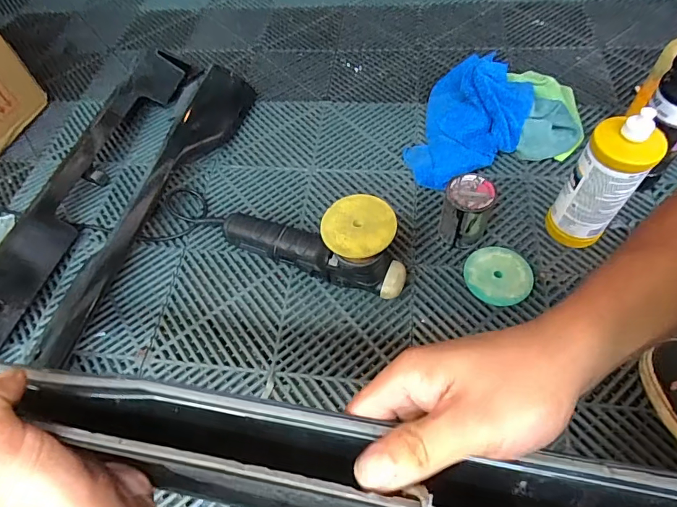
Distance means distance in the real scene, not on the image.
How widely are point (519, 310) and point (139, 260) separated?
2.058 ft

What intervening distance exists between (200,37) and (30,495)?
3.655 feet

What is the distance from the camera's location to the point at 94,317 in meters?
0.70

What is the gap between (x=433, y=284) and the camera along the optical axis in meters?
0.69

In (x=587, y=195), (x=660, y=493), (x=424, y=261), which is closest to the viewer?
(x=660, y=493)

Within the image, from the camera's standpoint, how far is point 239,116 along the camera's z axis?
916 millimetres

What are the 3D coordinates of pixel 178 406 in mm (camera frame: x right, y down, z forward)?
(-92, 88, 251)

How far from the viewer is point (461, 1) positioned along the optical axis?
108.5 cm

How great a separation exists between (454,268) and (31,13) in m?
1.36

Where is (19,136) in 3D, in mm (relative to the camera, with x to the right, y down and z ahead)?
(-709, -260, 946)

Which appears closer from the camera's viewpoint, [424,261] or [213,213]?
[424,261]

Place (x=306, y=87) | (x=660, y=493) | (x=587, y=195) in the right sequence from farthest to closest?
(x=306, y=87) → (x=587, y=195) → (x=660, y=493)

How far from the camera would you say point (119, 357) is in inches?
26.00

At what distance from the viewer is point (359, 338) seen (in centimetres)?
65.5

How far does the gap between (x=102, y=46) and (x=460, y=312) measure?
1.11 metres

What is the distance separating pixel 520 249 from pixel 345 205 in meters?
0.31

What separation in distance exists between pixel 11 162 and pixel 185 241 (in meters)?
0.47

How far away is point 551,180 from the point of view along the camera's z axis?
2.575ft

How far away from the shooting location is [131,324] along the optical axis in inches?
27.16

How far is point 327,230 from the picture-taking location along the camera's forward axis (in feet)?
1.93

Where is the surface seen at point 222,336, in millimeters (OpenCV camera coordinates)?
(-179, 128, 674)

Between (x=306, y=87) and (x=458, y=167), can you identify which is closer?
(x=458, y=167)
